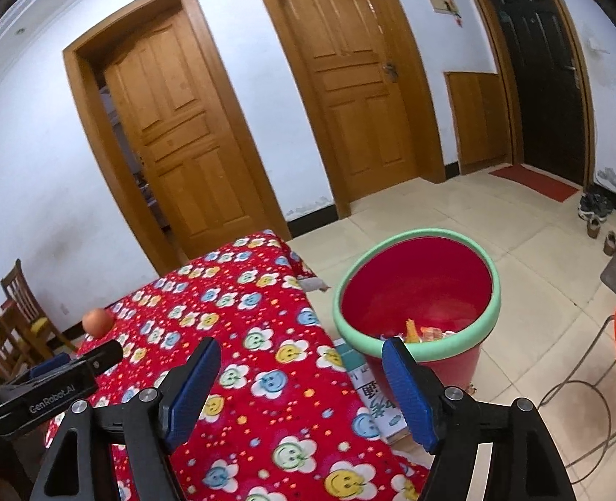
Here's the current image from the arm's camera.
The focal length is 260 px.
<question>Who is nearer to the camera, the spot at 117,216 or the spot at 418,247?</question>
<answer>It looks like the spot at 418,247 is nearer.</answer>
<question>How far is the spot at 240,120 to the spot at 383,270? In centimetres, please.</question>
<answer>134.5 centimeters or so.</answer>
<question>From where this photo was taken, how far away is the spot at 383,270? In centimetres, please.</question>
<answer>It's roughly 44.6 centimeters from the lens.</answer>
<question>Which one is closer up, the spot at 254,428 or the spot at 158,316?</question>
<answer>The spot at 254,428 is closer to the camera.</answer>
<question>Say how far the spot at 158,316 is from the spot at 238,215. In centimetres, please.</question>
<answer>~151.6 centimeters</answer>
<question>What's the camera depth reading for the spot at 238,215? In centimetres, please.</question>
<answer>That's 187.7 centimeters.</answer>
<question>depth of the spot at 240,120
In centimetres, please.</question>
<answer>It's roughly 138.7 centimeters from the lens.</answer>
